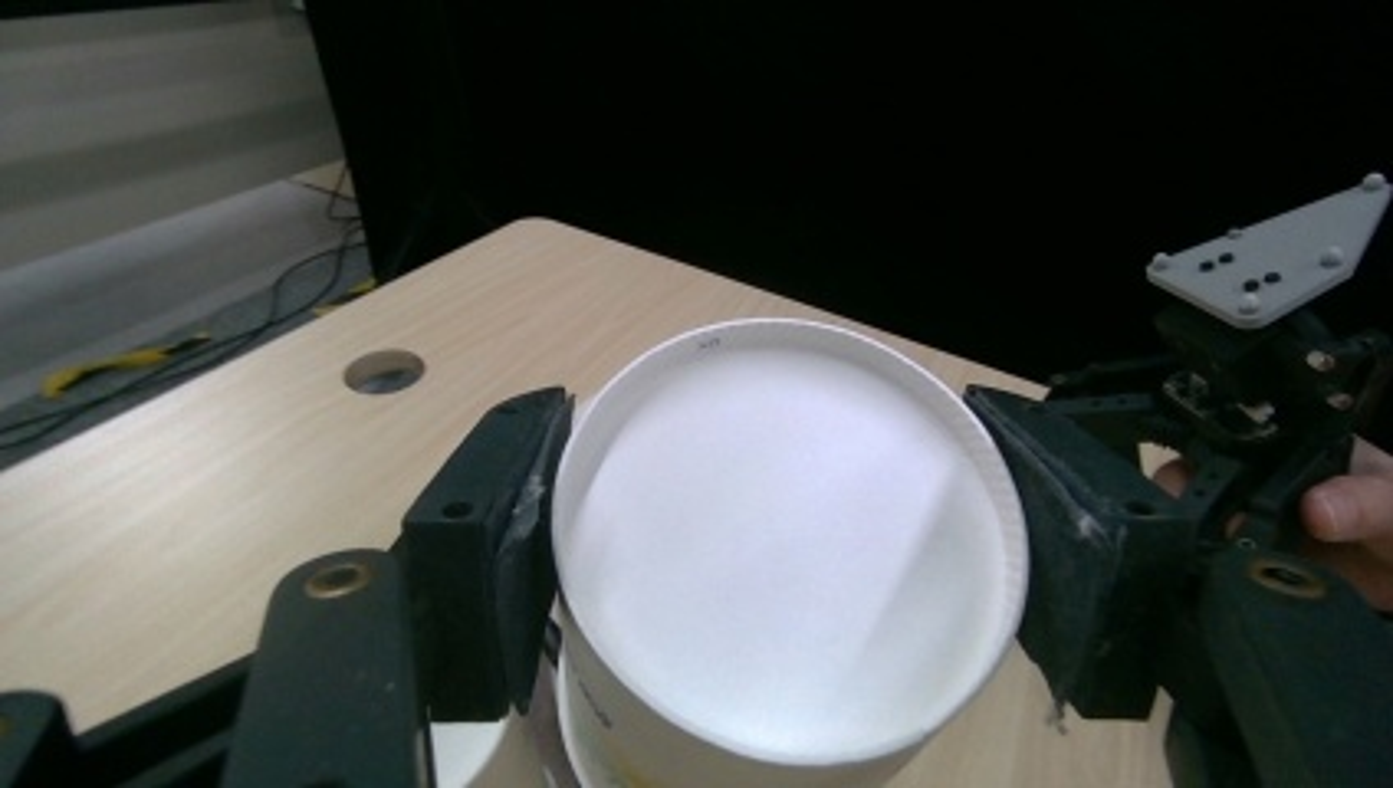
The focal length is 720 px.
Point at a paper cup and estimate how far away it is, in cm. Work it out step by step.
Pixel: (790, 523)
Opposite edges: (556, 553), (1026, 553)
Span in pixels = 1026 - 556 = 470 px
Physical span ~ 5.2 cm
Distance = focal length * physical span / span in pixels = 720 * 5.2 / 470 = 8.0 cm
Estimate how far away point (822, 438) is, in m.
0.09
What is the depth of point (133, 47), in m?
1.30
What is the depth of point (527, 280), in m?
0.57
